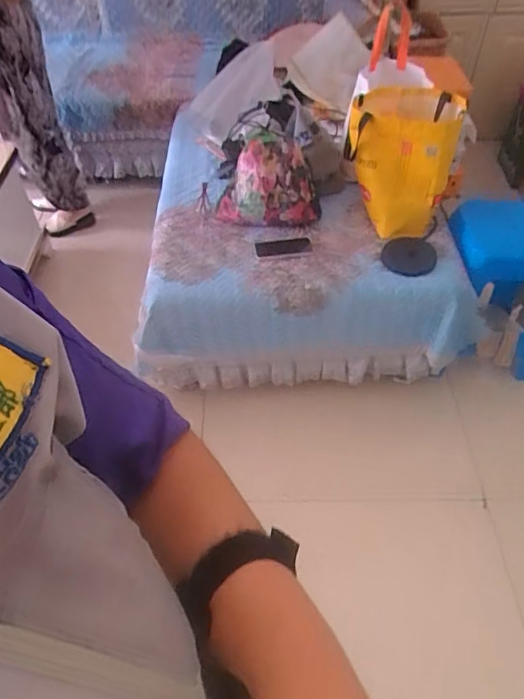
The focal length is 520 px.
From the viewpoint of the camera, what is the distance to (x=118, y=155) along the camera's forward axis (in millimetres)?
2436

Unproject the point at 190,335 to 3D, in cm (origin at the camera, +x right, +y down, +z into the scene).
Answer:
(-19.9, -3.8, 143.6)

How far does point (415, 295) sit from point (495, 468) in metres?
0.527

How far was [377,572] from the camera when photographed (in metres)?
1.434

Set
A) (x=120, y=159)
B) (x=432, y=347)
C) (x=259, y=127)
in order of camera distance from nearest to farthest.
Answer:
(x=432, y=347), (x=259, y=127), (x=120, y=159)

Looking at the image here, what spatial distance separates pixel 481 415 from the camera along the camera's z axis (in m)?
1.533

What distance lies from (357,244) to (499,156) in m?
1.262

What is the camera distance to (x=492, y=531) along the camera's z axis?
133.8 cm

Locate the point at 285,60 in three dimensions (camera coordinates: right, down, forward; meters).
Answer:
(0.108, -1.332, 2.392)

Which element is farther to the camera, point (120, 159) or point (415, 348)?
point (120, 159)

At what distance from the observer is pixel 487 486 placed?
1.390 meters

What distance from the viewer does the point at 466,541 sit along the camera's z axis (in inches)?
53.82

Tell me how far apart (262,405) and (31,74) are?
1.440 m

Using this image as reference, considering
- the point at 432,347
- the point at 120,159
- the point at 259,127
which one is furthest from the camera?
the point at 120,159

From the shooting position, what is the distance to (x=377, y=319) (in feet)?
4.668

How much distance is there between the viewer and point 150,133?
234.3cm

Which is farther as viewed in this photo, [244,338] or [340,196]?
[340,196]

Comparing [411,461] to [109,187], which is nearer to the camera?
[411,461]

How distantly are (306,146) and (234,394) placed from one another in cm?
81.0

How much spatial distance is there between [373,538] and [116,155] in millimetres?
2014

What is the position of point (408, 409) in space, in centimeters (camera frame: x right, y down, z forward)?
(43.5, 17.8, 154.5)

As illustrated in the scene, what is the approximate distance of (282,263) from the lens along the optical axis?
4.689ft

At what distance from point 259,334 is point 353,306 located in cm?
26.7
